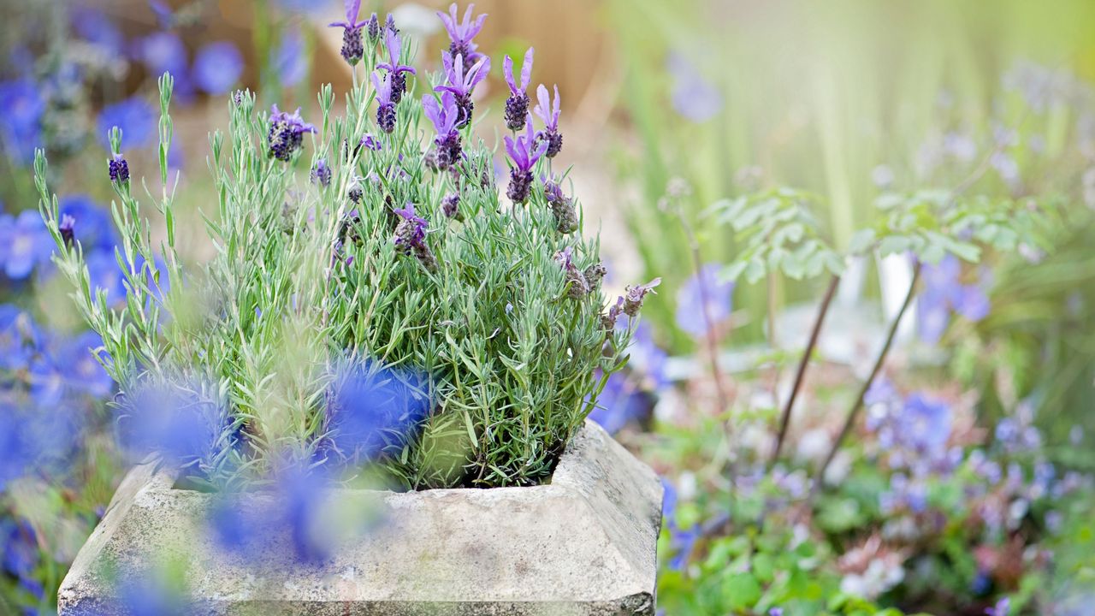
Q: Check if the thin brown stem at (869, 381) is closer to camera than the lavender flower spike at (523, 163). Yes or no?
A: no
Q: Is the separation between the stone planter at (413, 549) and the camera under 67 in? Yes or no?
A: yes
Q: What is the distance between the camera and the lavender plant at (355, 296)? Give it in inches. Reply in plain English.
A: Judging by eye, the lavender plant at (355, 296) is 31 in from the camera.
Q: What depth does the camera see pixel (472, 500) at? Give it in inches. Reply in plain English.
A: The photo places pixel (472, 500) at a depth of 30 in.
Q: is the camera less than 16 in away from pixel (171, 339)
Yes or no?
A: no
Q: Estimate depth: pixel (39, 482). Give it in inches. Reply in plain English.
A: The camera is separated from pixel (39, 482) by 43 in.
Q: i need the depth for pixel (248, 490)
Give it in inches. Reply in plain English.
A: In this image, the depth of pixel (248, 490) is roughly 31 in.
